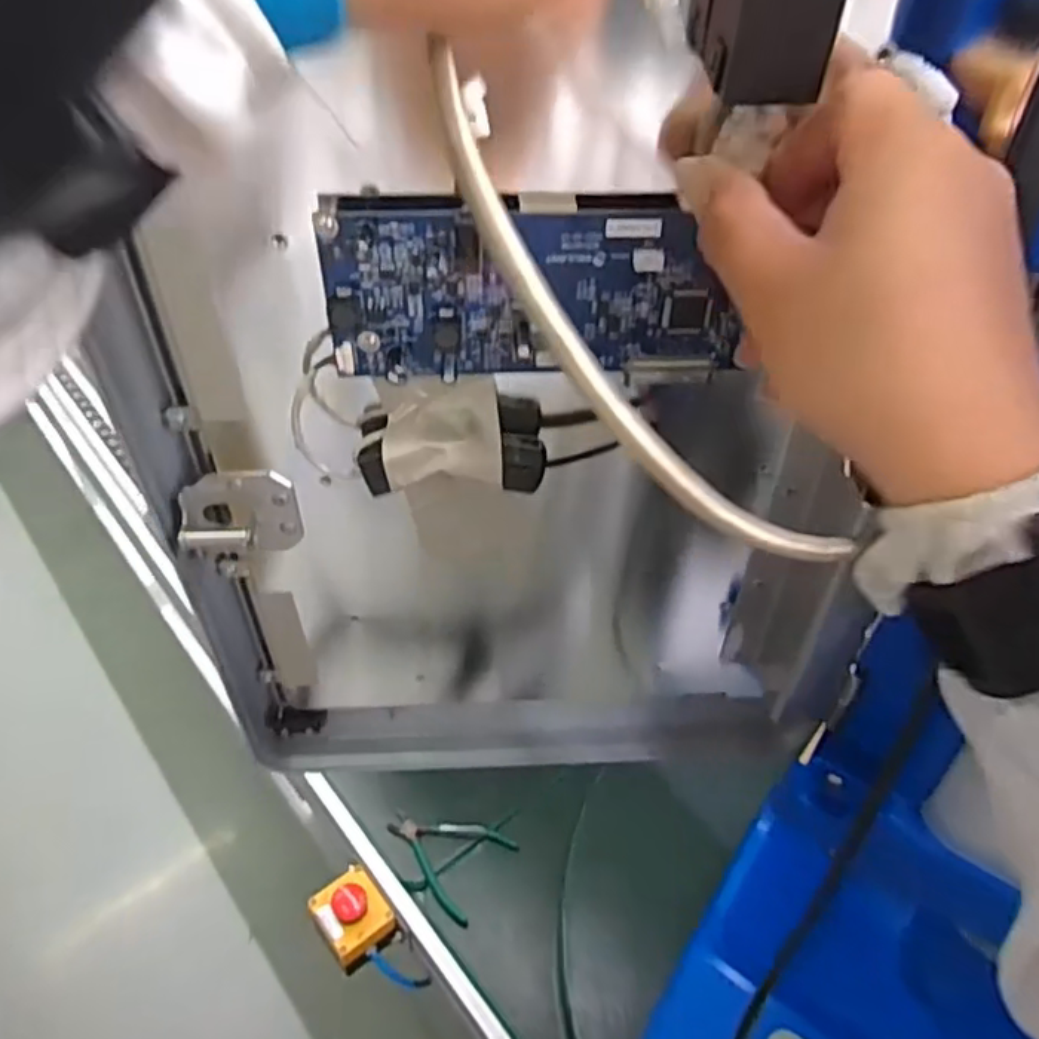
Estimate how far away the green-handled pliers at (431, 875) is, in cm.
97.9
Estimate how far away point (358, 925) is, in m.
0.92
